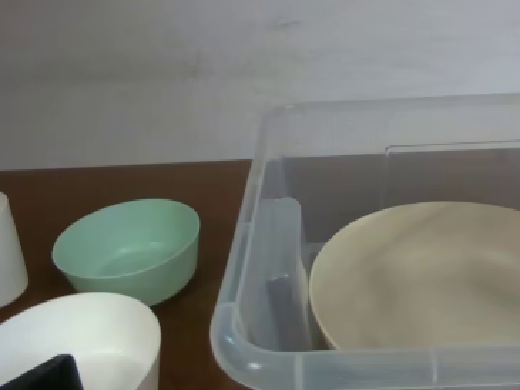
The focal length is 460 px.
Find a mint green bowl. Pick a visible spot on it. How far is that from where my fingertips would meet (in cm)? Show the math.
Where the fingertips would meet: pixel (305, 378), depth ≈ 9.5 cm
Mint green bowl: pixel (126, 251), depth ≈ 43.1 cm
Forward = object depth − fingertip depth = 43.1 − 9.5 = 33.6 cm
Right of the fingertips ≈ -17.1 cm
Down from the fingertips ≈ 0.0 cm
Straight-line distance = √(forward² + right² + down²) = √(33.6² + (-17.1)² + 0.0²) = 37.7 cm
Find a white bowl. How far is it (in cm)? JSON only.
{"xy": [97, 326], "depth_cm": 31.5}
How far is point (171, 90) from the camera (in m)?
0.592
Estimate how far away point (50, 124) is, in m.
0.615
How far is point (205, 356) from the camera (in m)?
0.328
